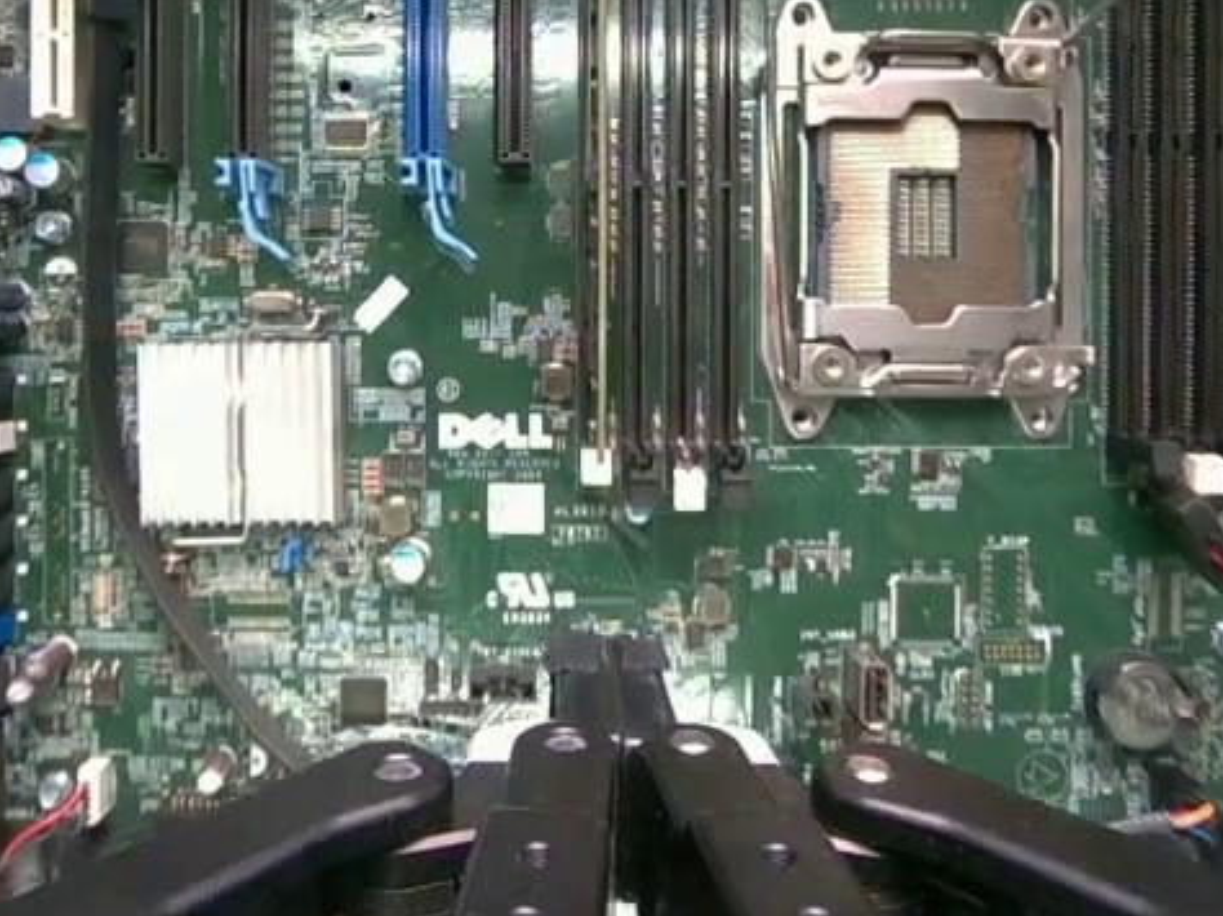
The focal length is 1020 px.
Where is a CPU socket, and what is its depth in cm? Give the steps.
Position in the image: (919, 171)
Opposite edges: (924, 32), (924, 398)
Size in the image = 398 − 32 = 366 px
Actual size ≈ 8.4 cm
Depth = focal length × actual size / size in the image = 1020 × 8.4 / 366 = 23.4 cm
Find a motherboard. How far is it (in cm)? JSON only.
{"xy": [672, 228], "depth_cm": 23.3}
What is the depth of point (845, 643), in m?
0.24
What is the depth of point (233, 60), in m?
0.23
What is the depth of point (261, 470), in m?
0.23
